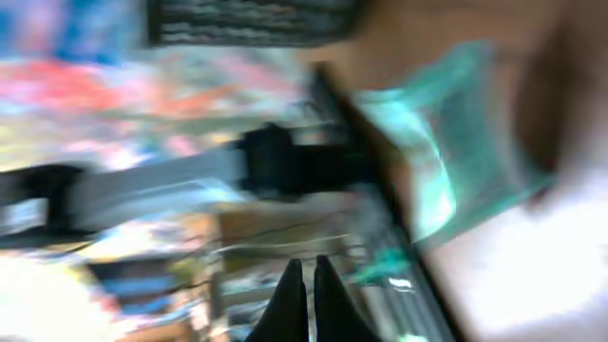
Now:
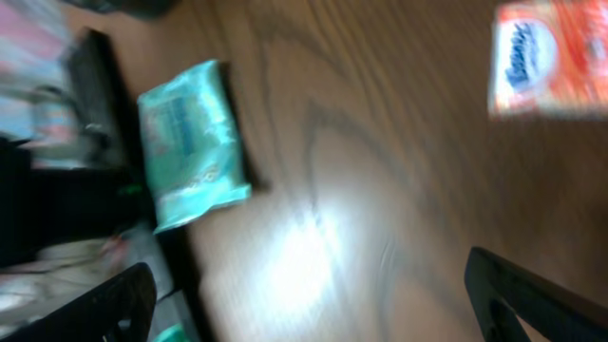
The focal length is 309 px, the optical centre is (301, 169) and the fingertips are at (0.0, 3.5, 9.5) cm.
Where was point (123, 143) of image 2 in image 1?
[350, 128]
